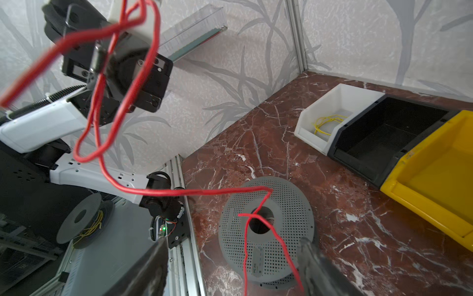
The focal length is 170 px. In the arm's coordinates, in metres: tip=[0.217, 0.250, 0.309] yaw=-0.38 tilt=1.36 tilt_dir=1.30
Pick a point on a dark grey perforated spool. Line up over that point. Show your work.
Dark grey perforated spool: pixel (268, 269)
Where the gripper would land: below the picture
Error right in the picture ~ -0.037 m
Error up in the picture ~ 0.051 m
Picture right, in the arm's axes = (cos(yaw), sin(yaw)) = (cos(-0.38), sin(-0.38)) = (0.929, -0.371)
Picture up, in the arm's axes = (-sin(yaw), cos(yaw)) = (0.371, 0.929)
Move = error right * picture right + error up * picture up = -0.037 * (0.929, -0.371) + 0.051 * (0.371, 0.929) = (-0.015, 0.061) m
Target = tip + move = (0.217, 0.250) + (-0.015, 0.061) = (0.202, 0.311) m
Distance to move = sqrt((-0.015)**2 + 0.061**2) = 0.063 m
Already lined up (within 0.02 m)? 0.063 >= 0.02, so no
